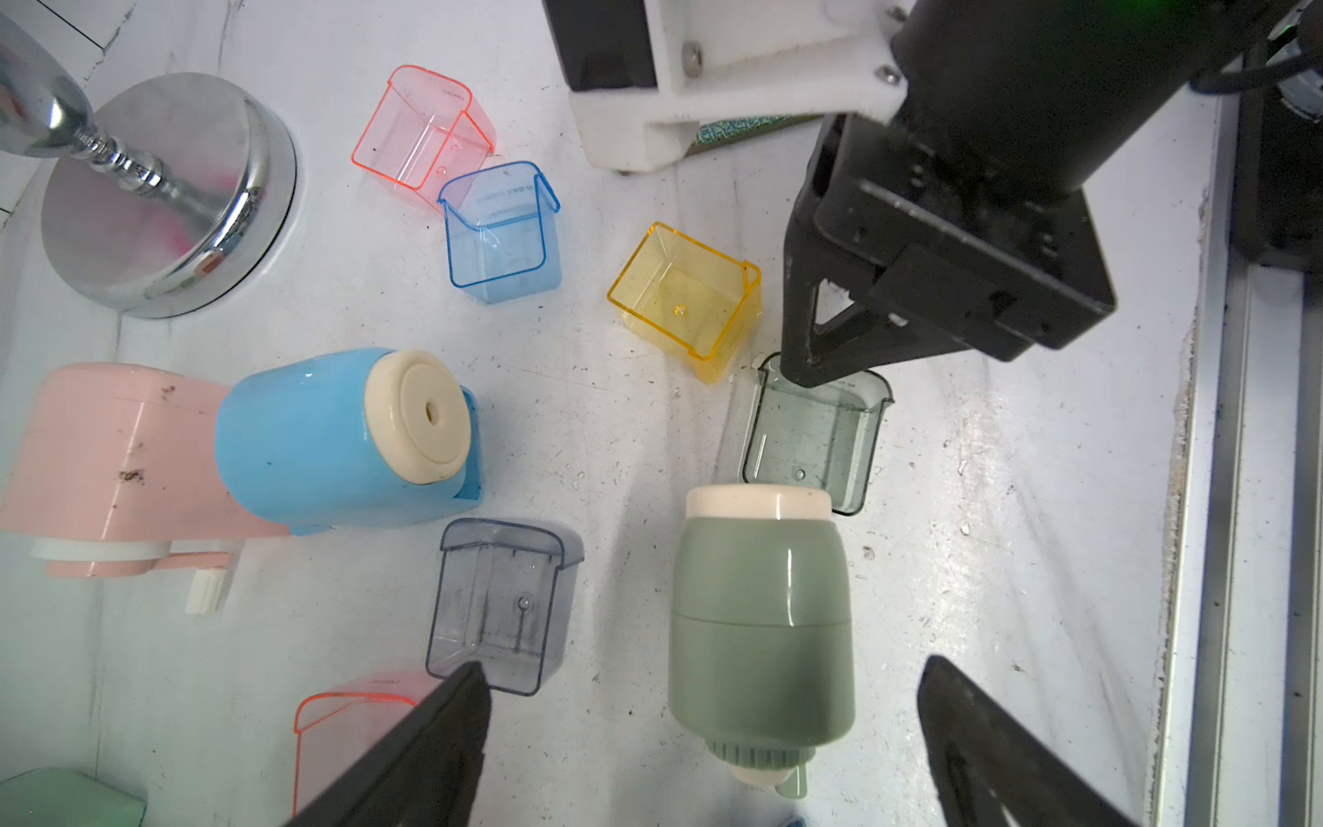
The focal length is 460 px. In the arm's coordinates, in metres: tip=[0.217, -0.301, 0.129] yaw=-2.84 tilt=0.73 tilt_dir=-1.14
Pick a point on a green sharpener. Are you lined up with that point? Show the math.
Green sharpener: pixel (763, 622)
Spot straight below the gripper: (700, 643)
Gap right in the picture ≈ 0.018 m
Gap up in the picture ≈ 0.006 m
Picture right, in the arm's axes = (cos(yaw), sin(yaw)) = (cos(-2.84), sin(-2.84)) = (-0.955, -0.297)
Picture up, in the arm's axes = (-sin(yaw), cos(yaw)) = (0.297, -0.955)
Move = gap right × picture right + gap up × picture up = 0.018 × (-0.955, -0.297) + 0.006 × (0.297, -0.955) = (-0.015, -0.011) m
Target = tip + move = (0.217, -0.301) + (-0.015, -0.011) = (0.202, -0.312) m
Length of the move = √((-0.015)² + (-0.011)²) = 0.019 m
Lined up (within 0.02 m)? 0.019 < 0.02, so yes
